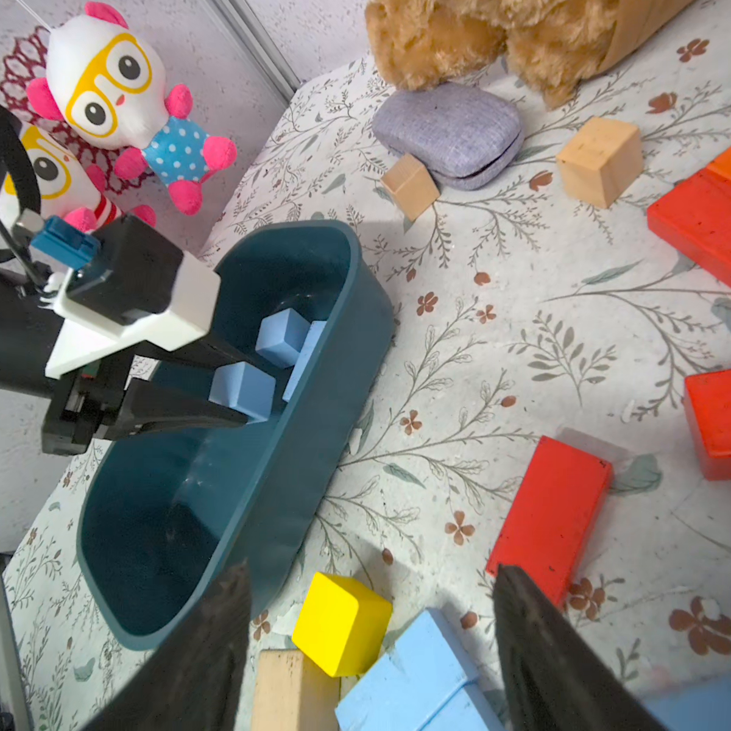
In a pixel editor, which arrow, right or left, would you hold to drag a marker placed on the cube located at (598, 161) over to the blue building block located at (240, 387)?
left
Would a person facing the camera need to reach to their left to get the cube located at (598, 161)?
yes
